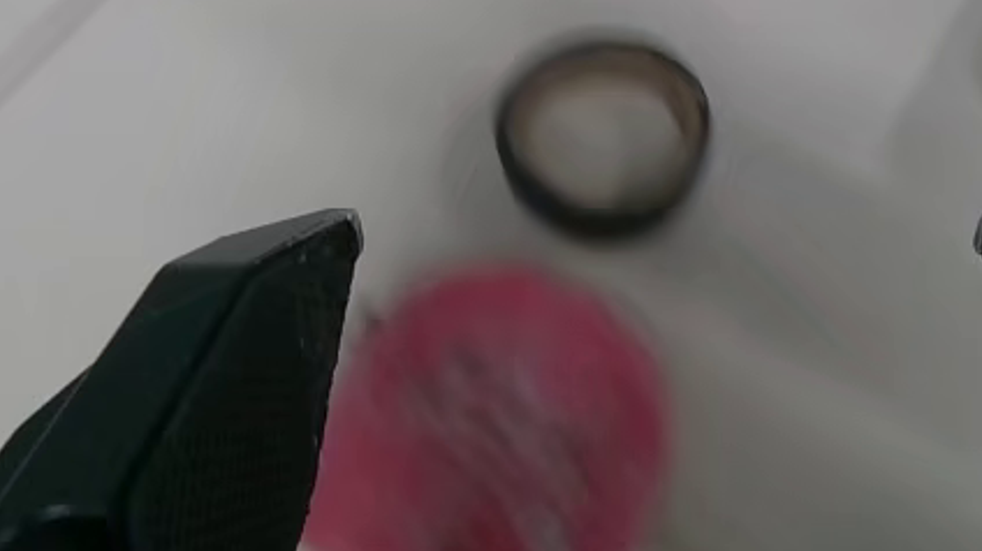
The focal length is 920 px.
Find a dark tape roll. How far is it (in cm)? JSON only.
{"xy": [584, 65], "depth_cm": 19.0}
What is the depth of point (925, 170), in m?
0.177
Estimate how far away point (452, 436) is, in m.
0.144
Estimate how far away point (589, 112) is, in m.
0.186
